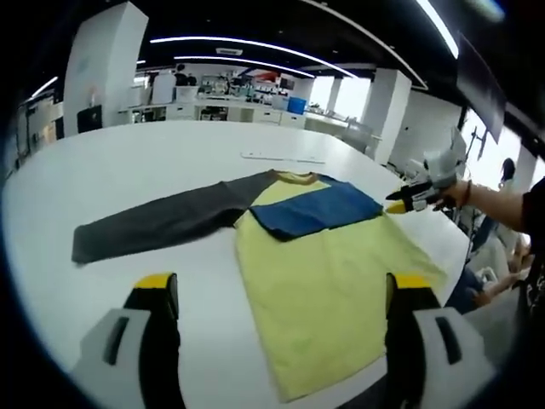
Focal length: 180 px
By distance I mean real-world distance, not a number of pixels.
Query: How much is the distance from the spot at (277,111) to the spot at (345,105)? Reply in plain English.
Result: approx 4.30 m
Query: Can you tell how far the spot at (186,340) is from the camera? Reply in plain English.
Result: The camera is 0.12 m from the spot at (186,340).
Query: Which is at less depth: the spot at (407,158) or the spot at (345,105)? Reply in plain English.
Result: The spot at (407,158).
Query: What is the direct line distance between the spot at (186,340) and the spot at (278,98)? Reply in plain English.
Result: It comes to 3.19 m.
